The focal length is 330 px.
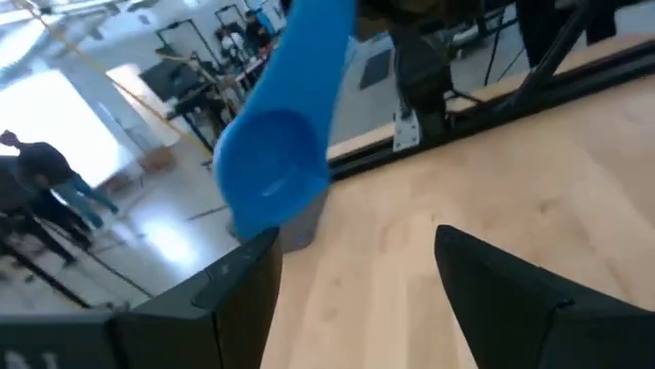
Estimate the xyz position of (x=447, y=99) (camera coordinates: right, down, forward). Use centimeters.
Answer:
(23.0, -17.3, 64.8)

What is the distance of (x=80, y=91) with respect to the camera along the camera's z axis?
3811 millimetres

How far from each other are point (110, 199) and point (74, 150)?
71.9 centimetres

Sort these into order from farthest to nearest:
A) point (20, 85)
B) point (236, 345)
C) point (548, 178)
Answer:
1. point (20, 85)
2. point (548, 178)
3. point (236, 345)

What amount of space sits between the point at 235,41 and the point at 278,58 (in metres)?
4.88

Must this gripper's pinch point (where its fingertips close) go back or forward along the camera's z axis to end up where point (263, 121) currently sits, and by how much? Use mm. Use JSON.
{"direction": "forward", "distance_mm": 29}

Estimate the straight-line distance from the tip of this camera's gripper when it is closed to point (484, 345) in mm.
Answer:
45

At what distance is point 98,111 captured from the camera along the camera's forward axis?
3924 mm

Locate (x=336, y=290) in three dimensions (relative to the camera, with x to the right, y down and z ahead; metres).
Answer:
(0.008, 0.134, 0.436)

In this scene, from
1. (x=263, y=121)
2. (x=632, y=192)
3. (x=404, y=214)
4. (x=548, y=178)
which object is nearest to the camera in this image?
(x=263, y=121)

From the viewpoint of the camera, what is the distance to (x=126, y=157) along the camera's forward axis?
409.5cm

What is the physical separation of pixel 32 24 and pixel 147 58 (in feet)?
3.60

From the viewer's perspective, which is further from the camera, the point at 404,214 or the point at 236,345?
the point at 404,214

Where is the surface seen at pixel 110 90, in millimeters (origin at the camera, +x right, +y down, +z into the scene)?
(-2664, -1177, 3976)

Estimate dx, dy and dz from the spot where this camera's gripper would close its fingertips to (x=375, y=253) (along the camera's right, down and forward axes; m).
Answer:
(0.051, 0.071, 0.346)

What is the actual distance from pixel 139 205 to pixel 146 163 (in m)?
0.82

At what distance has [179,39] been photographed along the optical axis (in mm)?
4278

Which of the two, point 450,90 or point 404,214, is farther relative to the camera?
point 450,90

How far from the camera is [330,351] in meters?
0.37

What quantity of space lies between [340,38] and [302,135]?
0.149ft

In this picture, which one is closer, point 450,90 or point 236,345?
point 236,345

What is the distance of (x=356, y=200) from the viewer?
0.58m

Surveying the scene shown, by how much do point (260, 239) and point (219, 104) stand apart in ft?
14.59

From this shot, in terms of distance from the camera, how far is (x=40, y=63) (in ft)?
11.78

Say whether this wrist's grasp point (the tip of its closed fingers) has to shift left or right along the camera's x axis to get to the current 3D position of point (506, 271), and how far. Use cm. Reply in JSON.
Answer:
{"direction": "right", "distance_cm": 2.9}

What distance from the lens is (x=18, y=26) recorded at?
11.410ft

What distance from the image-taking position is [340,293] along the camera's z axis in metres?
0.43
